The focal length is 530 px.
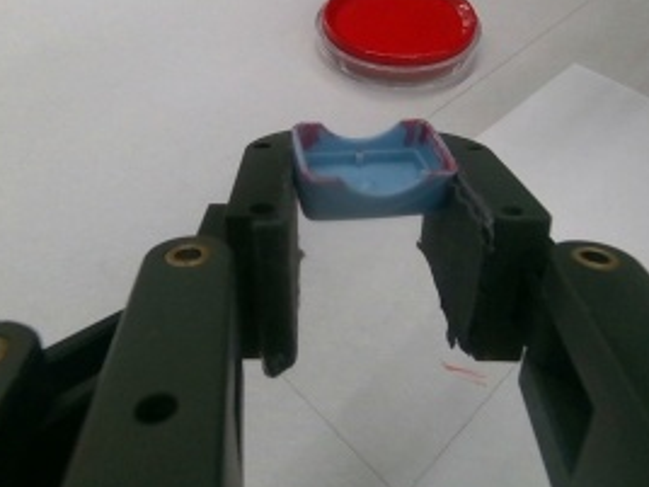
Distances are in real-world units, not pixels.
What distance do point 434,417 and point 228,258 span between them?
0.101 m

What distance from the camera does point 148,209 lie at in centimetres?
20.0

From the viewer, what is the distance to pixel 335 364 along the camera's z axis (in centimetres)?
16.3

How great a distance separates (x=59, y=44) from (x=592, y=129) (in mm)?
261

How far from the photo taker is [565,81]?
247 millimetres

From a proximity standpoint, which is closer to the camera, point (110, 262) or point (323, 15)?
point (110, 262)

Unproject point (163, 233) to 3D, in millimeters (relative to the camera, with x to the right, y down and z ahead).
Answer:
(-59, -4, 192)

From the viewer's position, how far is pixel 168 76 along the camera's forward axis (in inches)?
9.80

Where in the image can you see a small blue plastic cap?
(371,168)

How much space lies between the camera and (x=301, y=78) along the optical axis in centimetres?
24.8

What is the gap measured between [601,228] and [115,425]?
190 millimetres

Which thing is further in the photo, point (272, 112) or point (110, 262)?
point (272, 112)

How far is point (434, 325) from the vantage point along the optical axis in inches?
6.72

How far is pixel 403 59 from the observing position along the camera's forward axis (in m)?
0.233

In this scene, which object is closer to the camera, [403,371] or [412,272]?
[403,371]

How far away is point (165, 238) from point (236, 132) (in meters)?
0.061

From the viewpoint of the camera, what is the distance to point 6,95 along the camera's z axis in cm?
24.0

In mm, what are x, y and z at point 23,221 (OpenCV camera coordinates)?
(-113, -8, 196)
